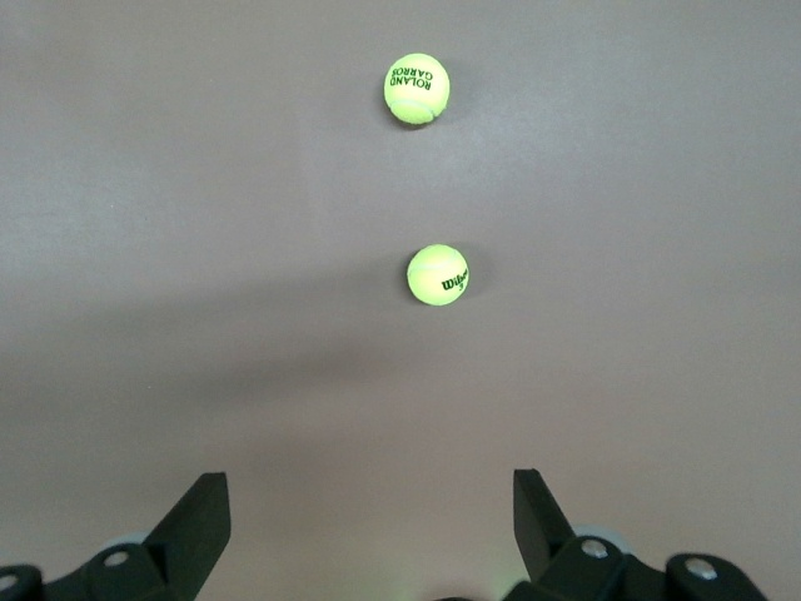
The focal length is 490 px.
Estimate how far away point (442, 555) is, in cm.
66.5
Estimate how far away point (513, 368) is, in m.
0.603
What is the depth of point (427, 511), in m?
0.650
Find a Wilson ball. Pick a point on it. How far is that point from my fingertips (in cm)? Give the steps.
Where the fingertips would meet: at (371, 478), depth ≈ 16.4 cm
Wilson ball: at (438, 274), depth ≈ 51.7 cm
Forward = object depth - fingertip depth = 51.7 - 16.4 = 35.3 cm
Right of the fingertips ≈ 4.8 cm
Down from the fingertips ≈ -8.9 cm
Straight-line distance = sqrt(forward^2 + right^2 + down^2) = sqrt(35.3^2 + 4.8^2 + (-8.9)^2) = 36.7 cm
